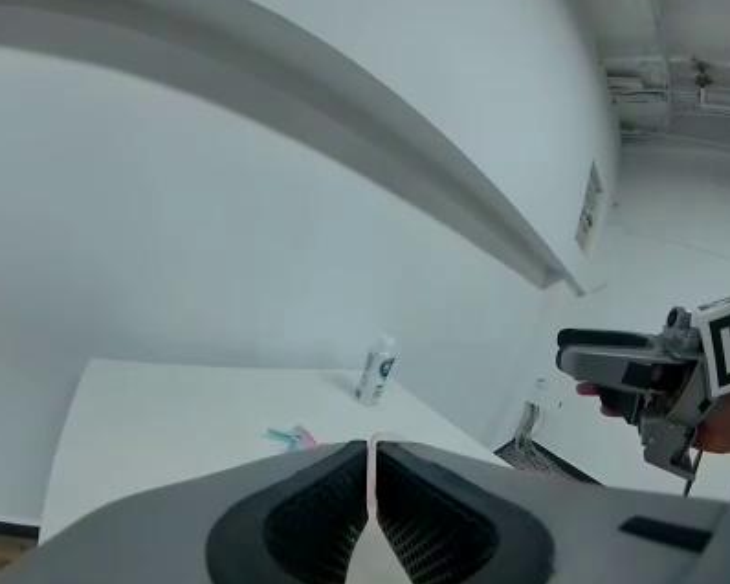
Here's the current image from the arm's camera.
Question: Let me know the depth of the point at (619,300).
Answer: 176.2cm.

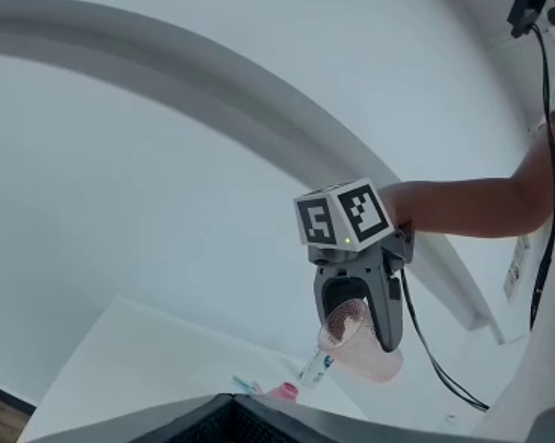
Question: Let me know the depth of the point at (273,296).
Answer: 75.3cm.

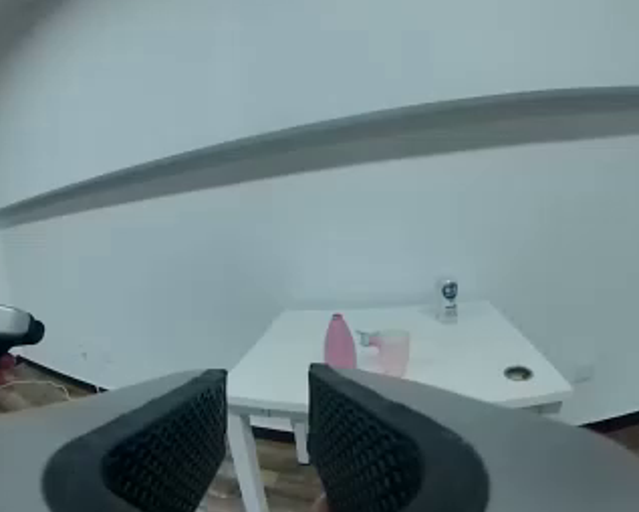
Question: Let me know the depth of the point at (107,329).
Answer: 170.9cm.

